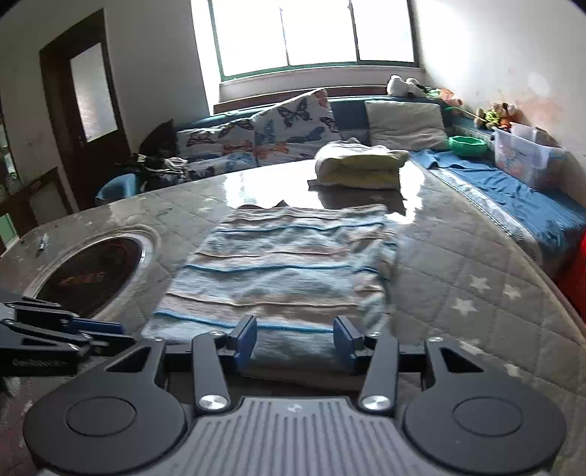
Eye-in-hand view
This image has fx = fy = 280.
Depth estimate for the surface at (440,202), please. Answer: Around 0.36 m.
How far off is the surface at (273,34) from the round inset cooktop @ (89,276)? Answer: Close to 2.77 m.
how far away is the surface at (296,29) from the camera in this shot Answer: Estimated at 2.16 m.
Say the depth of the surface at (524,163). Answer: Estimated at 1.05 m.
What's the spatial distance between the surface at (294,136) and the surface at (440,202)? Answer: About 1.57 m apart.
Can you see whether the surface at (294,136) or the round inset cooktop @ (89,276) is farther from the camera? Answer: I'd go with the surface at (294,136).
